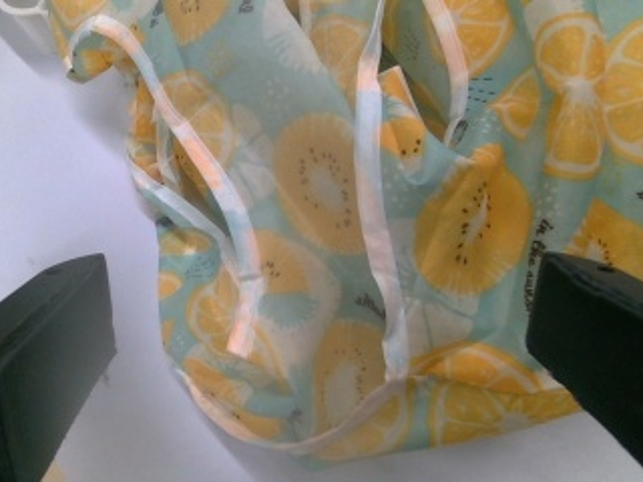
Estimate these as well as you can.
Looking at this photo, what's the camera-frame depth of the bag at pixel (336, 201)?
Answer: 5.7 inches from the camera.
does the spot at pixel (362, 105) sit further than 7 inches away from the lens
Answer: no
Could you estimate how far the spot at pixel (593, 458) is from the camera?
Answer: Maybe 7.1 inches.
